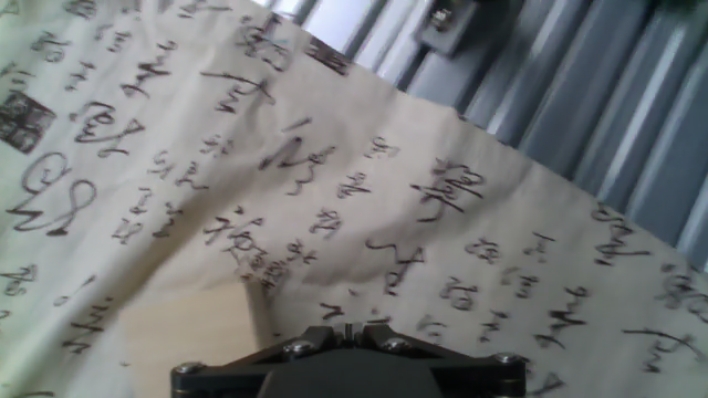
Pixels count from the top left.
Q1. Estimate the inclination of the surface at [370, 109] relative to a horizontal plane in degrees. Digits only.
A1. 3

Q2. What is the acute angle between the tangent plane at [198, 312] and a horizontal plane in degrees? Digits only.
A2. 2

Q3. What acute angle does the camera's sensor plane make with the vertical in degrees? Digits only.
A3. 81

